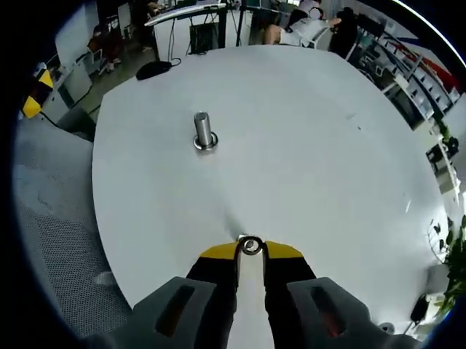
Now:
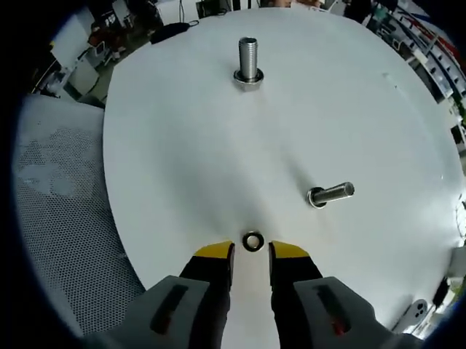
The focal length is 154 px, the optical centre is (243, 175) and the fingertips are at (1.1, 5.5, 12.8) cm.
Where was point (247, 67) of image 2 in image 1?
[203, 137]
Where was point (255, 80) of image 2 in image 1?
[210, 146]
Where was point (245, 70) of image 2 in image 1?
[202, 139]
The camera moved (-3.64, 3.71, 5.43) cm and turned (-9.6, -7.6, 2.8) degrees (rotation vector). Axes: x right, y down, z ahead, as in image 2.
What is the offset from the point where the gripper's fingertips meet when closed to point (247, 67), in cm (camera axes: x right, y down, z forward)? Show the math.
In image 1: (203, 137)
Lens distortion: too large to triangulate
Estimated depth ≈ 14.2 cm
Right of the camera ≈ 0.5 cm
Down from the camera ≈ -12.0 cm
Offset = (right, down, depth) − fingertips = (0.5, -12.0, 14.2) − (1.1, 5.5, 12.8) = (-0.6, -17.5, 1.4) cm
Is that point where the fingertips would close? no
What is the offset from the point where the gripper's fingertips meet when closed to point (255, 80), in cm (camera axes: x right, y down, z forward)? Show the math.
In image 1: (210, 146)
Lens distortion: too large to triangulate
Estimated depth ≈ 15.8 cm
Right of the camera ≈ 1.3 cm
Down from the camera ≈ -11.3 cm
Offset = (right, down, depth) − fingertips = (1.3, -11.3, 15.8) − (1.1, 5.5, 12.8) = (0.2, -16.8, 3.0) cm
Is that point where the fingertips would close? no
